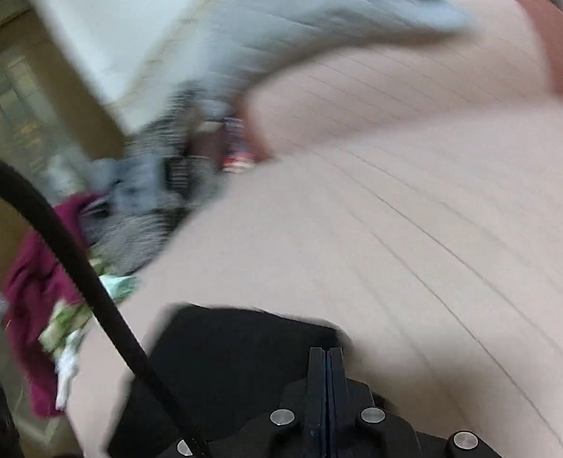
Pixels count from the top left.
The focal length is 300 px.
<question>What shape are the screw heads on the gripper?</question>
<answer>They are round.</answer>
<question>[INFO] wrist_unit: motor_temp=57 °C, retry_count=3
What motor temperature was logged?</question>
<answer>57 °C</answer>
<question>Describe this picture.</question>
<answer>A tilted, blurry view shows a pale pink bed or sofa-like surface with a grey pillow at the top, a pile of clothes on the left, and a black cloth near the black gripper at the bottom.</answer>
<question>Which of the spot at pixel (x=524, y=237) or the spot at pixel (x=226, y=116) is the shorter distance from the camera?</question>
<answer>The spot at pixel (x=524, y=237).</answer>
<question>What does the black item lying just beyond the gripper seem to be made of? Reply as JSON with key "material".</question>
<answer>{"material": "fabric"}</answer>
